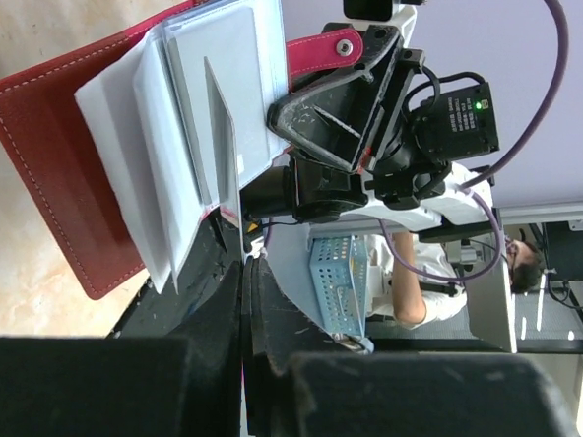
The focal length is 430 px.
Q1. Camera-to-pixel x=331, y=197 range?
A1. About 47.6 centimetres from the camera.

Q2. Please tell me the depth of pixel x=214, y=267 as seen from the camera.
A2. 45.4 centimetres from the camera.

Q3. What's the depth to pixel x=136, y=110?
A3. I'd say 14.4 centimetres.

